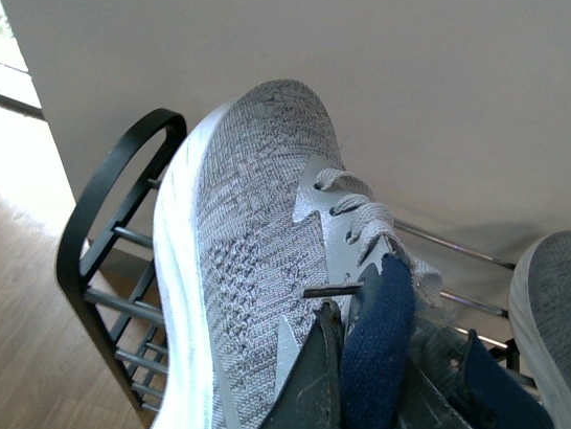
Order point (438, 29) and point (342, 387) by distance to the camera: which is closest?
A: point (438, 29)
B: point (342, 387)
B: point (342, 387)
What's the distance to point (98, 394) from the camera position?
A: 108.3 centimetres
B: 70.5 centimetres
B: 70.5 centimetres
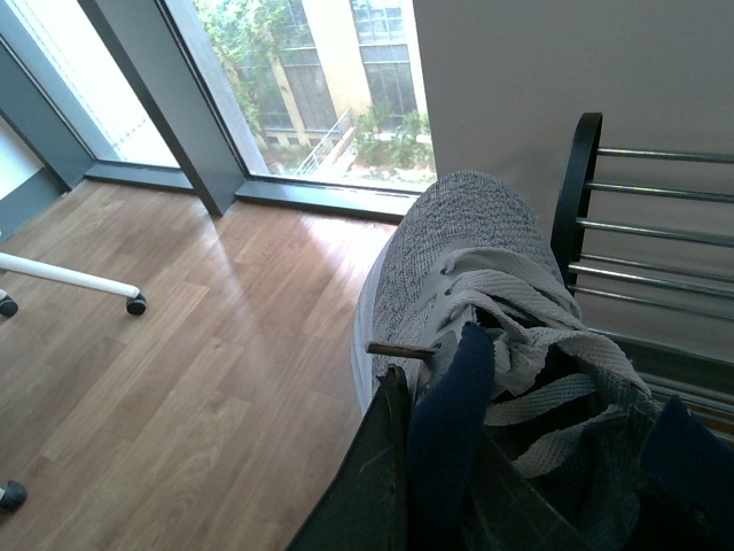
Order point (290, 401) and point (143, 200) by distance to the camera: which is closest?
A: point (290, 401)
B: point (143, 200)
A: point (290, 401)
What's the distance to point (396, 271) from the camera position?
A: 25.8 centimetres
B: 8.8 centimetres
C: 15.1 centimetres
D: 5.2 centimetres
C: 15.1 centimetres
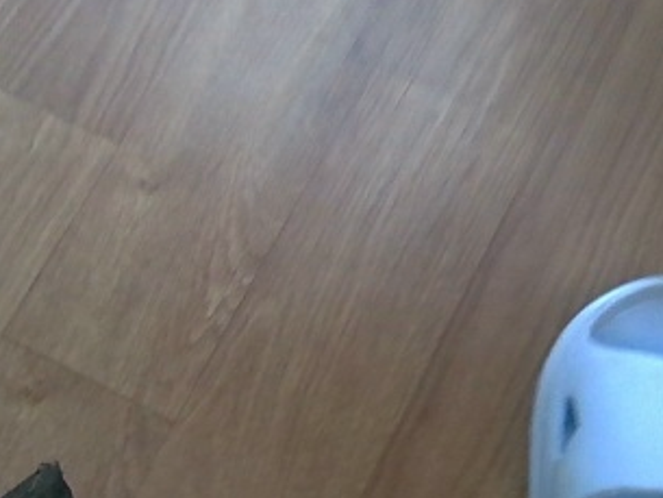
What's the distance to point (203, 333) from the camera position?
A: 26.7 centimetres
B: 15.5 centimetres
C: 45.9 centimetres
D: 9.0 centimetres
C: 45.9 centimetres
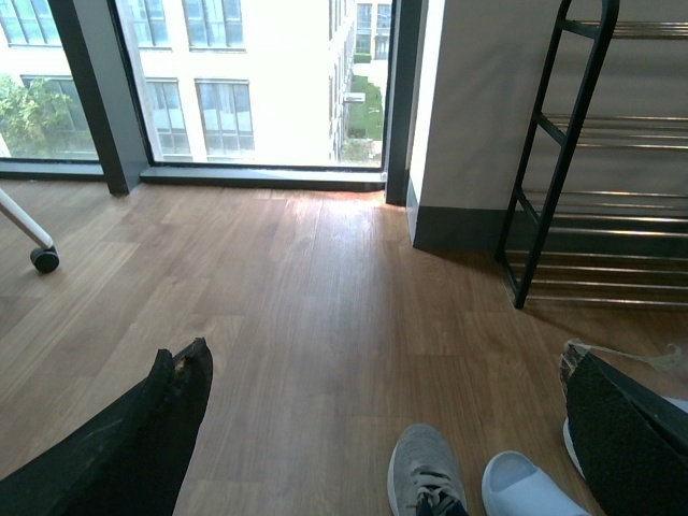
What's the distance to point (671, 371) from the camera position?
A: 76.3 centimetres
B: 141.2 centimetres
A: 76.3 centimetres
